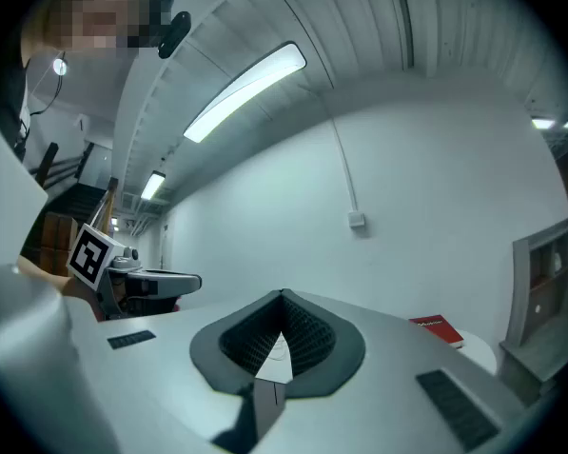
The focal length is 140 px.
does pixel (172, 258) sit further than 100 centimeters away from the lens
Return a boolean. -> true
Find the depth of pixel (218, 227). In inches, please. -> 58.8 inches
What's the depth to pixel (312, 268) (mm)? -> 900 millimeters
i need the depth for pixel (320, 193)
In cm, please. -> 94.1 centimeters
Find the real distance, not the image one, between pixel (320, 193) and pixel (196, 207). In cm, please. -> 176.7 centimeters
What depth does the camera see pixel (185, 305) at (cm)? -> 177.0 centimeters
